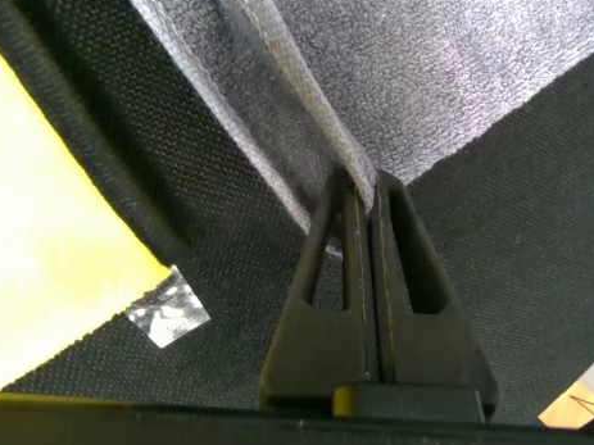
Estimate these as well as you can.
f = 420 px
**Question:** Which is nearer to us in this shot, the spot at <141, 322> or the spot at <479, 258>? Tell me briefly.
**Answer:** The spot at <141, 322> is closest.

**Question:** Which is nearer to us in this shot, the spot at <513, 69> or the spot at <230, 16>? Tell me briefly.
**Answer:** The spot at <230, 16> is closest.

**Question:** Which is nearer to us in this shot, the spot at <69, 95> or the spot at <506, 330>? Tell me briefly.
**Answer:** The spot at <69, 95> is closest.

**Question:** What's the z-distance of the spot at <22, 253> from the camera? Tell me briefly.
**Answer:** 97 mm, roughly.

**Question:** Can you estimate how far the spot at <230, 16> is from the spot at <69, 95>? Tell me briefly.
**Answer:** ~44 mm

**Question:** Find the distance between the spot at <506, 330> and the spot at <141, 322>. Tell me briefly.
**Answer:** Somewhere around 152 mm.

